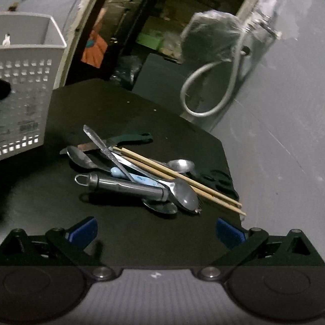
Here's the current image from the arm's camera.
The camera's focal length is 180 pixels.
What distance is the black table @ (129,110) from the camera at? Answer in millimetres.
453
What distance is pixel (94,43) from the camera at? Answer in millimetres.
1417
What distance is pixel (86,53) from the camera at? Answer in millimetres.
1489
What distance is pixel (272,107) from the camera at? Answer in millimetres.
377
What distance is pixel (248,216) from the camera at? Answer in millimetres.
300
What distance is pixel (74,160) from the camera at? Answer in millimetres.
223
